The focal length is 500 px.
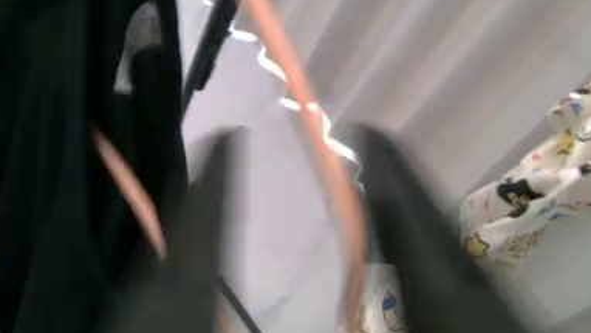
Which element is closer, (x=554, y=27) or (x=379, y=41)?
(x=554, y=27)

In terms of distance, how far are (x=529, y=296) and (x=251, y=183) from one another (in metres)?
0.78

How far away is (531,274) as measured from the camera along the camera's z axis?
4.262 ft

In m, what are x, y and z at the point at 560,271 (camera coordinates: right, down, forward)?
(0.619, 0.246, 1.228)

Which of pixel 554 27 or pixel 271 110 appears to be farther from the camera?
pixel 271 110

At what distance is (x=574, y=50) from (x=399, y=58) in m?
0.46

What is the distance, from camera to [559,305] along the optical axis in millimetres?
1262

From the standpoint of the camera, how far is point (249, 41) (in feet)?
5.88

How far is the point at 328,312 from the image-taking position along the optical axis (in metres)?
1.30

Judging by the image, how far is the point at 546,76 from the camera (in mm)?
1178

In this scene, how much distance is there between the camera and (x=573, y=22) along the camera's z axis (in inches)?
43.08

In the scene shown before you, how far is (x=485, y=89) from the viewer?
1.30 m

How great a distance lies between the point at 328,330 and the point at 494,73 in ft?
2.49

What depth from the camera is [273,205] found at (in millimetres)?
1435

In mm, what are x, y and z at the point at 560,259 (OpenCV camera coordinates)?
(616, 216, 1222)

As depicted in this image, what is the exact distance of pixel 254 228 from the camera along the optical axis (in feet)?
4.48

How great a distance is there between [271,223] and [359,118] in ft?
1.55

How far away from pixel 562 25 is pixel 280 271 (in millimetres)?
872

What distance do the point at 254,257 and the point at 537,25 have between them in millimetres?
870

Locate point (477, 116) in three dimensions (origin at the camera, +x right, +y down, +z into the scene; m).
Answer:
(0.469, -0.131, 1.340)
